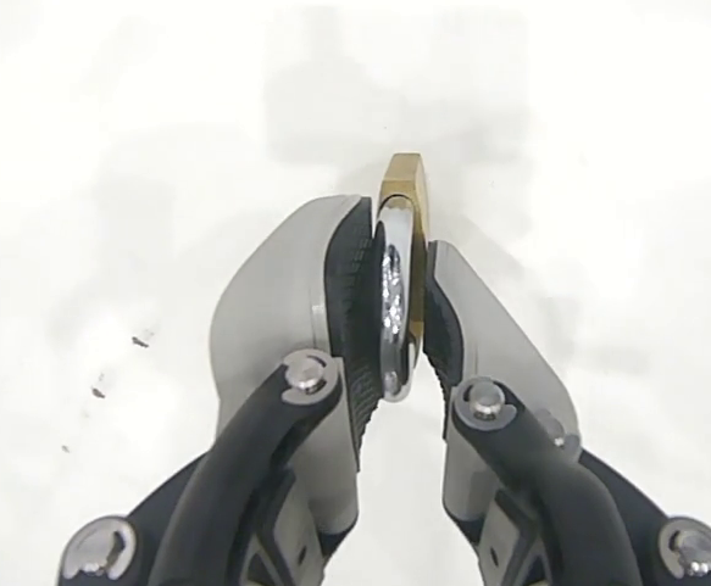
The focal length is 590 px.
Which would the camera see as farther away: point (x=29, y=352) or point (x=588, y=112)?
point (x=29, y=352)
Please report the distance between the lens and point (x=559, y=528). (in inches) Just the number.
2.8
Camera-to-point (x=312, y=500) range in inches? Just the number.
3.7
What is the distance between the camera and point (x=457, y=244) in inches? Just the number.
6.5
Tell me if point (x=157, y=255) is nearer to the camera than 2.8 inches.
No
